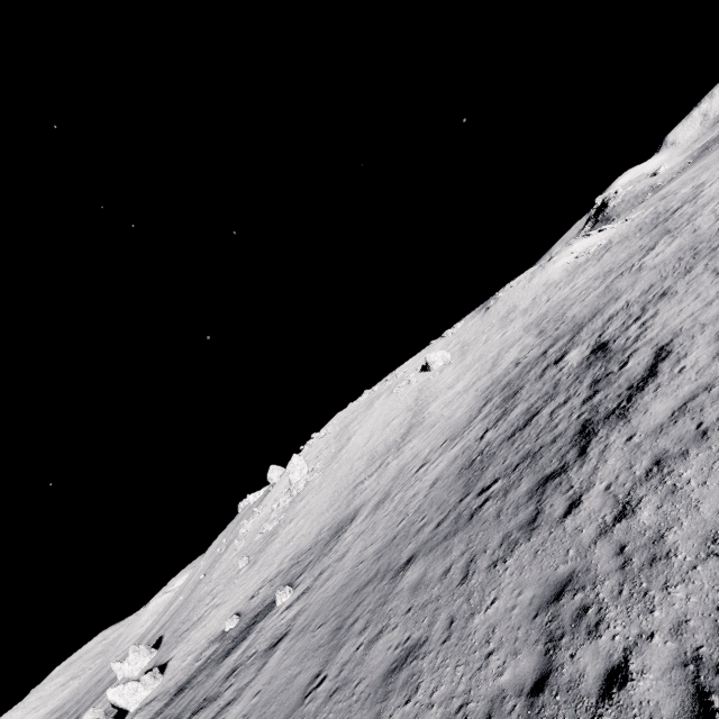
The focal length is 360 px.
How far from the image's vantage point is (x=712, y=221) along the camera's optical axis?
810 inches

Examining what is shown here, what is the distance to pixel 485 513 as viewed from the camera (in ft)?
37.4

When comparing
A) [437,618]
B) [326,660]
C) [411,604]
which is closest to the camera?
[437,618]

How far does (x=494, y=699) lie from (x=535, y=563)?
9.10 ft

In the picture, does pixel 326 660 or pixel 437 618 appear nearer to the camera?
pixel 437 618

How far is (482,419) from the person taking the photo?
69.7 ft

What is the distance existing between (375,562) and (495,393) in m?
13.7

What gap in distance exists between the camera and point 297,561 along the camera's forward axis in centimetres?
2623

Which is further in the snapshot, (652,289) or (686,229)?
(686,229)

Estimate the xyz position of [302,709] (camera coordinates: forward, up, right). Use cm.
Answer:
(984, -958, -155)

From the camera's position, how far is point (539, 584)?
7.20m

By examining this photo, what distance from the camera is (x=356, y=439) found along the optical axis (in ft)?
146

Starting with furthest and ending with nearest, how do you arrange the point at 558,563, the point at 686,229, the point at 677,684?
the point at 686,229 > the point at 558,563 > the point at 677,684

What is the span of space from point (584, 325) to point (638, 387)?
12382 mm

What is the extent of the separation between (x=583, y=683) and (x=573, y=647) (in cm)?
58

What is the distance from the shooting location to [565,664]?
546cm

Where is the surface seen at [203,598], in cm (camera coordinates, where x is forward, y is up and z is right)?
(3909, -2596, -1692)

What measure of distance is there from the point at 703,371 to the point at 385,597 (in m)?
11.2

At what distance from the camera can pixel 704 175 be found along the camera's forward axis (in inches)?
1538

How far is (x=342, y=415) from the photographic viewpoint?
197 ft

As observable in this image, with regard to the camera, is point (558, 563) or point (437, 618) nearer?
point (558, 563)

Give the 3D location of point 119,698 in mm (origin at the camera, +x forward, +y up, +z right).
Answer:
(24984, -23540, -16669)

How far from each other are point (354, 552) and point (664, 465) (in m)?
15.0
